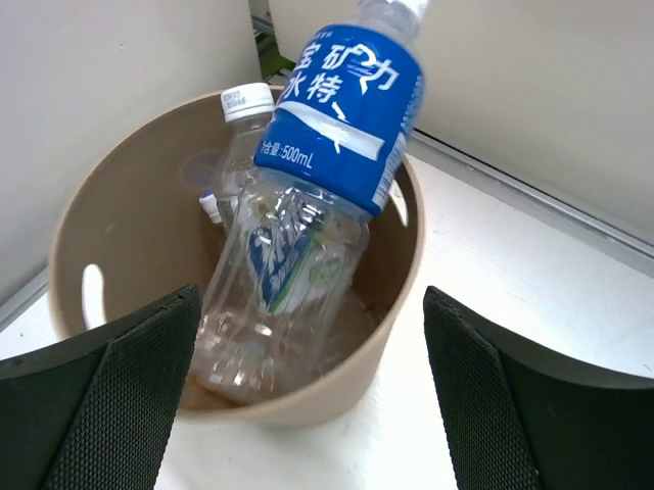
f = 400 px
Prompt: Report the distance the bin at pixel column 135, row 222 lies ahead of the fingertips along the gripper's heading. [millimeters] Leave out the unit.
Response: 90

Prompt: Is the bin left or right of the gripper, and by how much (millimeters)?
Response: 115 left

